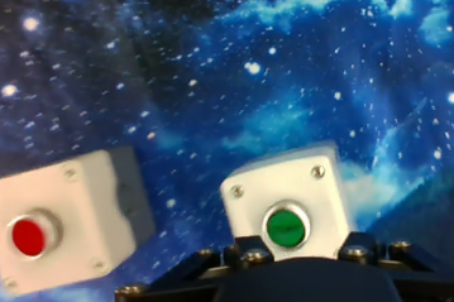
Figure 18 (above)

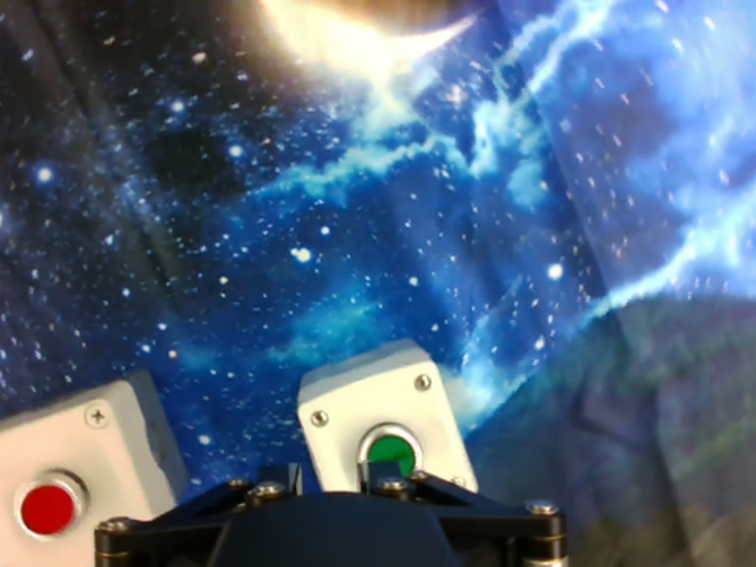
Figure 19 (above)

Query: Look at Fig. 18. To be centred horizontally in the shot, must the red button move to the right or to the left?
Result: right
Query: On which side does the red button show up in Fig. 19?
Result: left
